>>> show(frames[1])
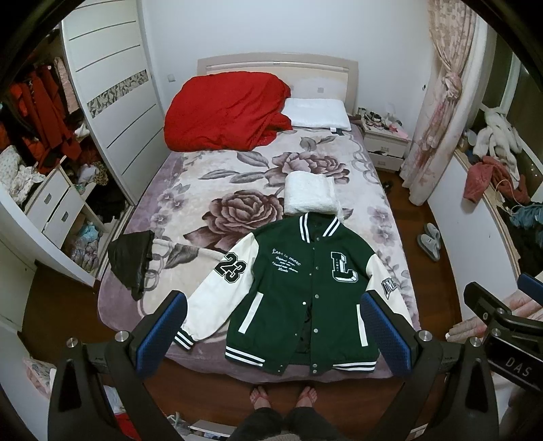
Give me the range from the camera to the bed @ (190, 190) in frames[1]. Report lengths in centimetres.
About 100.6 cm from the camera.

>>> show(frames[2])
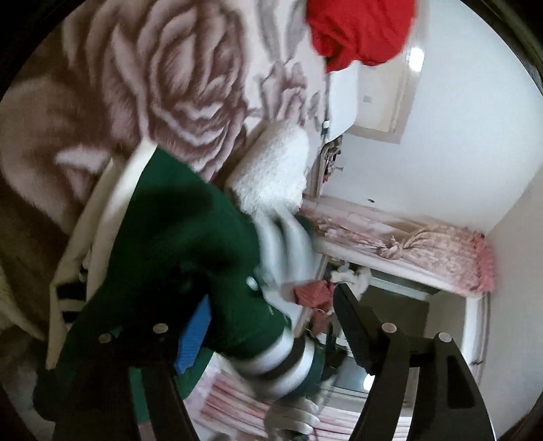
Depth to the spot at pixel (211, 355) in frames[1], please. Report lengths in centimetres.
About 57.6 cm.

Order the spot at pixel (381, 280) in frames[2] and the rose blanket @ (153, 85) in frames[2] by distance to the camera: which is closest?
Pretty sure it's the rose blanket @ (153, 85) in frames[2].

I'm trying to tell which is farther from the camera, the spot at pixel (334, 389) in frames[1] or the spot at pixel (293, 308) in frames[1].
The spot at pixel (334, 389) in frames[1].

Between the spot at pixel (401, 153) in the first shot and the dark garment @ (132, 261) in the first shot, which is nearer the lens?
The dark garment @ (132, 261) in the first shot is nearer.

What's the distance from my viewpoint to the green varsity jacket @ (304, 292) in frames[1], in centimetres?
The green varsity jacket @ (304, 292) in frames[1] sits about 68.8 cm away.

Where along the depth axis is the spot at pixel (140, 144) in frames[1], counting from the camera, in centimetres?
Its depth is about 144.1 cm.

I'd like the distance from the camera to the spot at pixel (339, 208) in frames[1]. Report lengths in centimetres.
87.6 cm or so.

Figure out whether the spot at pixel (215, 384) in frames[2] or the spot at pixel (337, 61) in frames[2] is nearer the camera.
The spot at pixel (337, 61) in frames[2], by the look of it.

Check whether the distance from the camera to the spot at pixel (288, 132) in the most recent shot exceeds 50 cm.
No.

